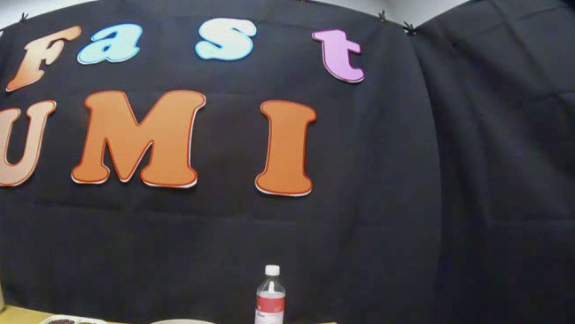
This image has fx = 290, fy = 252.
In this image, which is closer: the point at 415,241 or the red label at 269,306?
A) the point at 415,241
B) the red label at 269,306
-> B) the red label at 269,306
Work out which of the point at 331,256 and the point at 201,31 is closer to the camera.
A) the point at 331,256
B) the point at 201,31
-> A) the point at 331,256
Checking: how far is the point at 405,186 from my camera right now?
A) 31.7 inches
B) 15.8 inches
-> A) 31.7 inches
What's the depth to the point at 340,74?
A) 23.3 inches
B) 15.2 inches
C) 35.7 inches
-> C) 35.7 inches
